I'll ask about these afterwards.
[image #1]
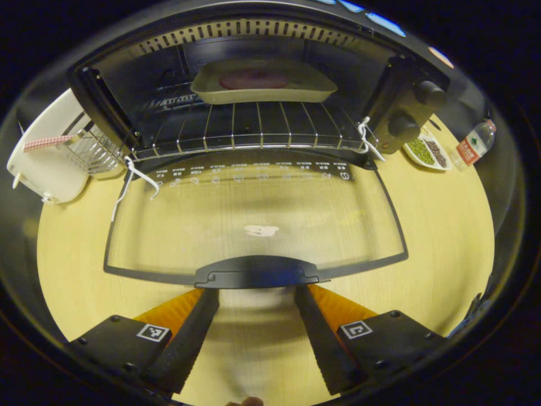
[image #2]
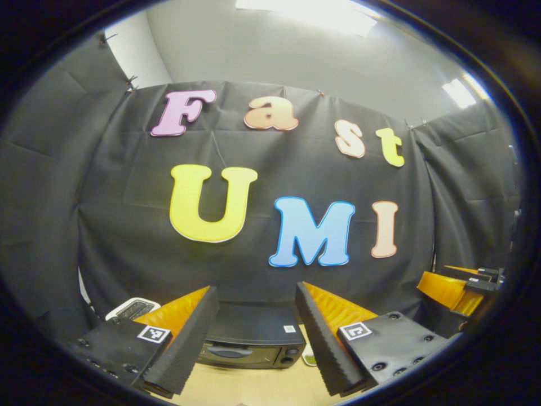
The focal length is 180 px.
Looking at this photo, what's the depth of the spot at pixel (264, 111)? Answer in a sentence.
I'd say 79.7 cm.
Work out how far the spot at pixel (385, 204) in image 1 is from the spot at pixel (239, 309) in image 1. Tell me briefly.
Somewhere around 21.5 cm.
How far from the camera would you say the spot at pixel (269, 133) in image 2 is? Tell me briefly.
Estimated at 76.7 cm.
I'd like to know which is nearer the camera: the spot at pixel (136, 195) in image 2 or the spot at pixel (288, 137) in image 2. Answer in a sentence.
The spot at pixel (136, 195) in image 2 is closest.
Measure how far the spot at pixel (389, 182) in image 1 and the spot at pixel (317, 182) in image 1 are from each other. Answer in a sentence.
I'd say 11.4 cm.
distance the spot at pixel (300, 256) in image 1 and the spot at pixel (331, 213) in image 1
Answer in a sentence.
It comes to 6.3 cm.
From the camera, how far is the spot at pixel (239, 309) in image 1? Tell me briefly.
13.8 cm or so.
